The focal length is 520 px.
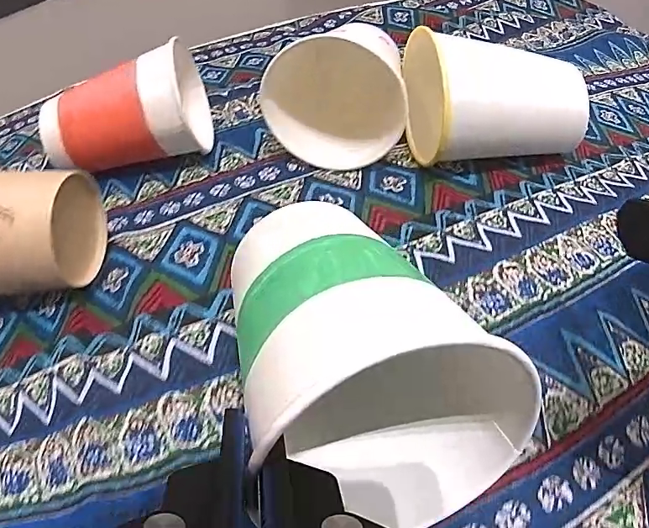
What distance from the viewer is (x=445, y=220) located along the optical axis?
24.0cm

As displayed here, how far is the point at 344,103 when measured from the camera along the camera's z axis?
0.26 meters

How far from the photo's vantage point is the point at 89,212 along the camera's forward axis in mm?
218

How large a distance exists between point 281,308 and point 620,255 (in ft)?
0.59

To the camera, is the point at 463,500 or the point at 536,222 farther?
the point at 536,222

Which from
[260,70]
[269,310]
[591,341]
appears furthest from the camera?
[260,70]

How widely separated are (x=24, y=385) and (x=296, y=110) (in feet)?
0.62

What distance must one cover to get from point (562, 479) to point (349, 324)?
102mm

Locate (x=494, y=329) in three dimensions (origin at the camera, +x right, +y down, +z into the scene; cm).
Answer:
(6.6, 2.4, 19.2)

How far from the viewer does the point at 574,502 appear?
0.460ft

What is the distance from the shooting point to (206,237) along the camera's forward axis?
0.24m

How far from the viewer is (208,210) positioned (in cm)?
25.8

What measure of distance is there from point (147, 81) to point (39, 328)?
0.14m

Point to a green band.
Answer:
(321, 274)

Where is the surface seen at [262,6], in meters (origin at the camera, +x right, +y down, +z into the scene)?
(-0.119, -0.568, 1.035)

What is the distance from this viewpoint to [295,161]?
28.4 centimetres

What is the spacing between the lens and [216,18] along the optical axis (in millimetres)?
1011

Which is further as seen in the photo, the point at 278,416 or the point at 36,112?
the point at 36,112
